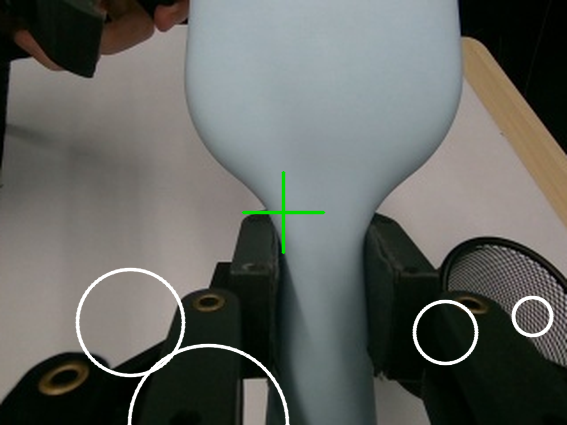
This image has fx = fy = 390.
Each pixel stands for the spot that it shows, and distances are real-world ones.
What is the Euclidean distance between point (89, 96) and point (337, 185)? 36.3 cm
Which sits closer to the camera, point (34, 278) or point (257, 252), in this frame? point (257, 252)
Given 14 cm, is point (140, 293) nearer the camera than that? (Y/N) N
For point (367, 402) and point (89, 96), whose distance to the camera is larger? point (89, 96)
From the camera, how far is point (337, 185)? 7.8 cm
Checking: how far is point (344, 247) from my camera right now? 8.6 cm
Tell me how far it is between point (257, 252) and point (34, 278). 26.4 cm
